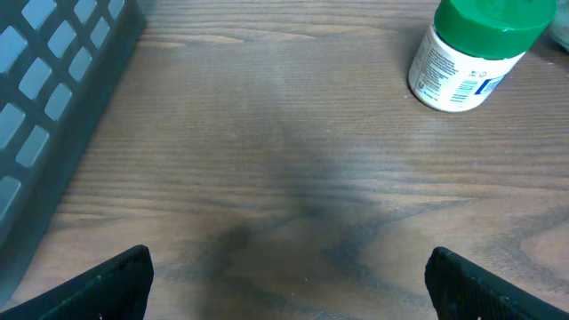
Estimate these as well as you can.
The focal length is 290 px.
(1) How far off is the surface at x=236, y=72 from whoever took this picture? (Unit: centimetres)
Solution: I'd estimate 27.5 cm.
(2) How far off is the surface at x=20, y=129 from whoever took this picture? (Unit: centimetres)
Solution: I'd estimate 16.8 cm.
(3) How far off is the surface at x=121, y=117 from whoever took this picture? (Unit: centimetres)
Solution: I'd estimate 25.4 cm.
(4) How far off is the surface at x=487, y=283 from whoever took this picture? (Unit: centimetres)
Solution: I'd estimate 6.8 cm.
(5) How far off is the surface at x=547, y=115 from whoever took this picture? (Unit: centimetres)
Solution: I'd estimate 24.1 cm.
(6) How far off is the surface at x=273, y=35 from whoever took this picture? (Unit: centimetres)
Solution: I'd estimate 29.8 cm.
